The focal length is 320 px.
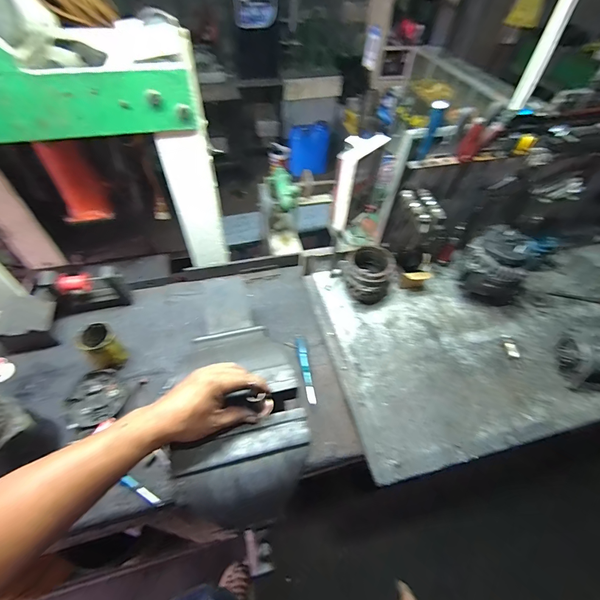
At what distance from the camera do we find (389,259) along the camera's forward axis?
0.867 meters

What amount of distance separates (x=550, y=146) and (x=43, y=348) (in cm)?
139.3

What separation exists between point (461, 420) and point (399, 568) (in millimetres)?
1628

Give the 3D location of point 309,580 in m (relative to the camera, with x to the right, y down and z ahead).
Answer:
(0.036, 1.068, 1.215)

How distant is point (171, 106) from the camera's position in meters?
0.728

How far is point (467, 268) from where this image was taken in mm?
856

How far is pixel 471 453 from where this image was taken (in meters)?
0.677

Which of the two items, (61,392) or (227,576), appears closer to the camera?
(61,392)

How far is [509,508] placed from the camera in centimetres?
172.3

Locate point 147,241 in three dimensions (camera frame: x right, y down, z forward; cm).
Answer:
(-73.3, -28.2, 153.5)

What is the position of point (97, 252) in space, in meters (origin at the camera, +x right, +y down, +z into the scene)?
(-0.933, -0.218, 1.475)

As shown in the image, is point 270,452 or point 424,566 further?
point 424,566

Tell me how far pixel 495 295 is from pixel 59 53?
1314mm

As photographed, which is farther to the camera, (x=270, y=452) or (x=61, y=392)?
(x=61, y=392)

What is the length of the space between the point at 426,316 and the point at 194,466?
2.329 feet

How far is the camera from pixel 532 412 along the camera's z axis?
73.8cm

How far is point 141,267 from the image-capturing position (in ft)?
4.138

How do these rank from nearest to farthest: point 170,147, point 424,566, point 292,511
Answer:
point 170,147 → point 292,511 → point 424,566

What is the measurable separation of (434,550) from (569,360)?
1647 millimetres

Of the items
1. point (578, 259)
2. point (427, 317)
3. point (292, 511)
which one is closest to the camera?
point (427, 317)

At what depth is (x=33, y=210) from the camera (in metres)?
1.177

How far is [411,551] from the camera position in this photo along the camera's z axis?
186.6 cm

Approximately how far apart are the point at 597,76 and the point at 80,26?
4.055ft
